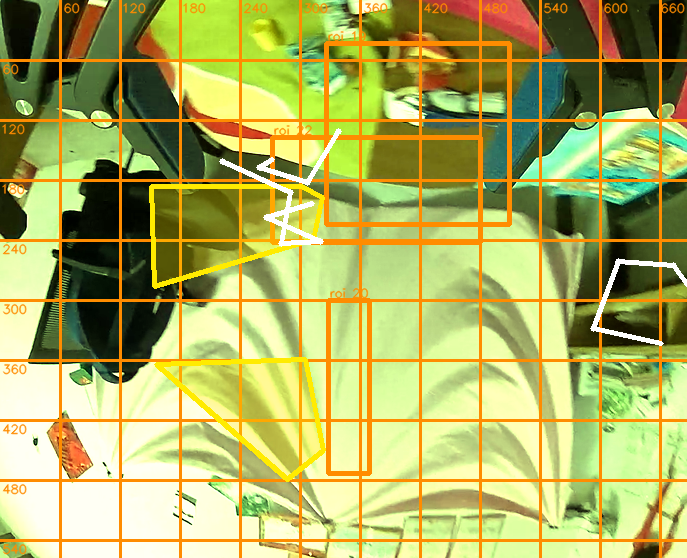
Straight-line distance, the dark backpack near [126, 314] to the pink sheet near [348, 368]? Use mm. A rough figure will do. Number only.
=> 693
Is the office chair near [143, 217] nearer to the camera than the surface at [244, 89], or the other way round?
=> surface at [244, 89]
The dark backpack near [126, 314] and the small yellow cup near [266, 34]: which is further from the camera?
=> dark backpack
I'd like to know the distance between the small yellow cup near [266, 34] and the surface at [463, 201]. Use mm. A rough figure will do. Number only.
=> 1059
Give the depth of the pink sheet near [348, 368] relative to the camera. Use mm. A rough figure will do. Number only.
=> 1055
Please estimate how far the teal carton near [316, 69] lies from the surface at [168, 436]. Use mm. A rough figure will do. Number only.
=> 1309
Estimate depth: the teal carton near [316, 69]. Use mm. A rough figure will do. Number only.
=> 234
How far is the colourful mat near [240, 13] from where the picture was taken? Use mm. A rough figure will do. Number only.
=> 178
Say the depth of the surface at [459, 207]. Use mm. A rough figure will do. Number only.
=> 1090
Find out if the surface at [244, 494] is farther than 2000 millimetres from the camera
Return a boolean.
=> false
